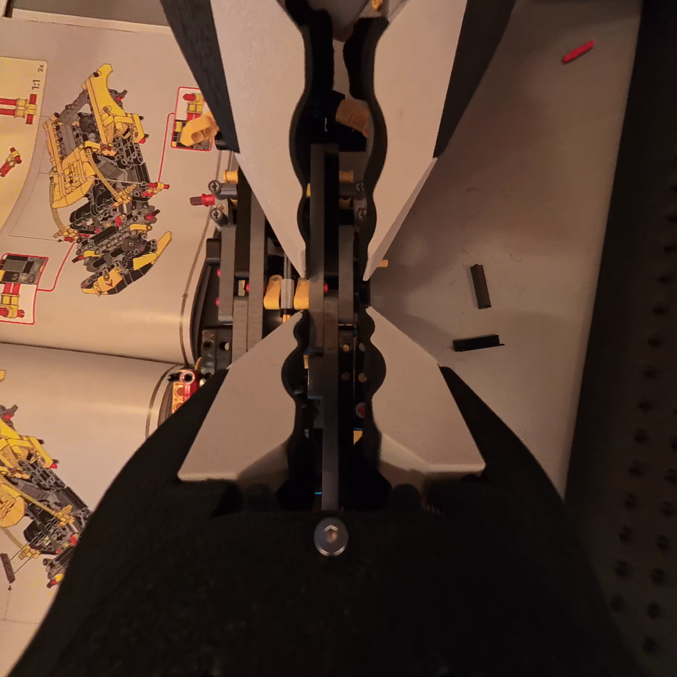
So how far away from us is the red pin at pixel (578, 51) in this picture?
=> 8.4 inches
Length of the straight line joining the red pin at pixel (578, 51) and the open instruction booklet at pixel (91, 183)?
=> 15.0 inches
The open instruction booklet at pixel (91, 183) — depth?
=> 8.4 inches
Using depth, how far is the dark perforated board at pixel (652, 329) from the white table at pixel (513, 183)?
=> 5.4 inches
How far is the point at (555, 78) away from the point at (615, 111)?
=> 2.0 inches
